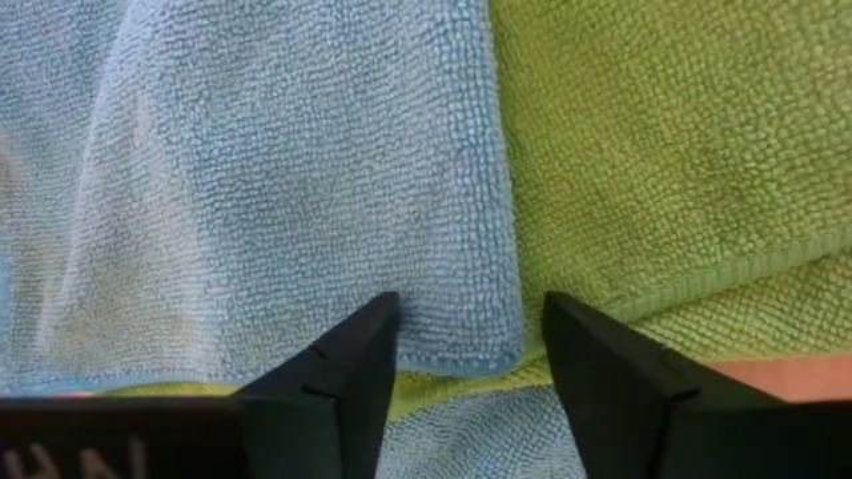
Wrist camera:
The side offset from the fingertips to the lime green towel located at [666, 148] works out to 4.0 cm to the right.
